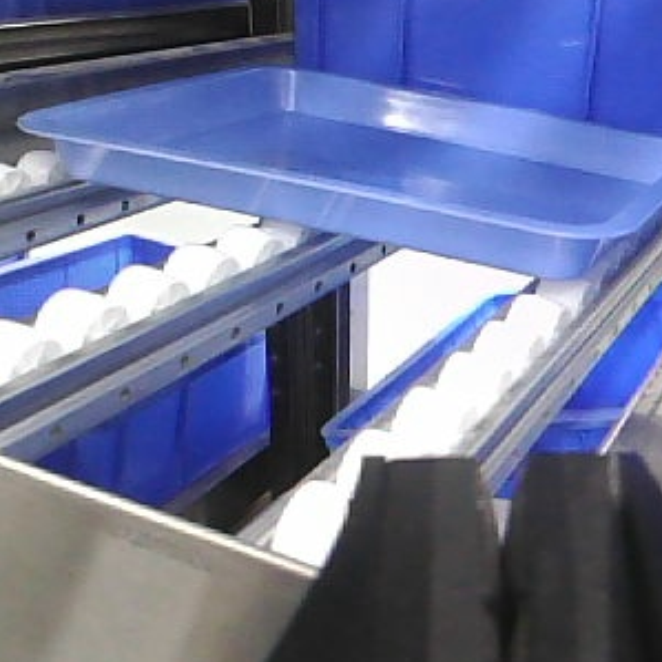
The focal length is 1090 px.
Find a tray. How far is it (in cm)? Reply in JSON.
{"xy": [386, 160], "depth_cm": 65.9}
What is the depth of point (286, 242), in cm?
54.8
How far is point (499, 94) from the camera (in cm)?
73.8
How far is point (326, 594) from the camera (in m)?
0.088
